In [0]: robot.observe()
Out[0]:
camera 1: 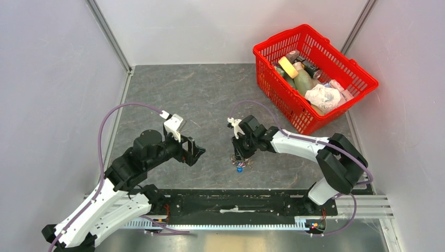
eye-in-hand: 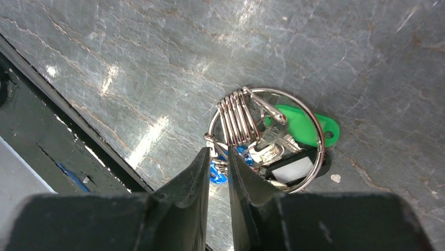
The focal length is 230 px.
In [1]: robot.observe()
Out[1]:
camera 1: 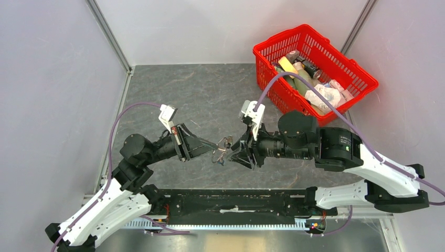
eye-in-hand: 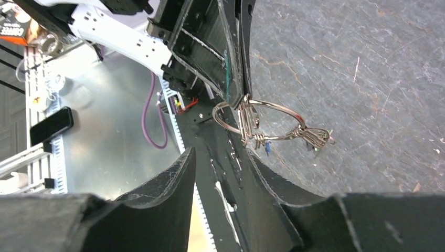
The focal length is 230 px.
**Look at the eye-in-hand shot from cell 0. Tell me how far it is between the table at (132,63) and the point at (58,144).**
162 millimetres

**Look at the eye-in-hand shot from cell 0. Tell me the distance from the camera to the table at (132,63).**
188 millimetres

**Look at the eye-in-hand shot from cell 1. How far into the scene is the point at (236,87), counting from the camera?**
171 millimetres

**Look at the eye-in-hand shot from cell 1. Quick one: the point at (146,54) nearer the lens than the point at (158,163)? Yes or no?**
yes

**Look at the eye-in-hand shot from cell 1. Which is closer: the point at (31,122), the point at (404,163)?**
the point at (404,163)

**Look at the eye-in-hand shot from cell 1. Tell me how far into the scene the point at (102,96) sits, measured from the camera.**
681 millimetres

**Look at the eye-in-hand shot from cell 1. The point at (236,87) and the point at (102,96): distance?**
635 millimetres

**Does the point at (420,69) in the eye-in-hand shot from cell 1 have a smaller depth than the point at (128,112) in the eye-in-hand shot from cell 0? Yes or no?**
no

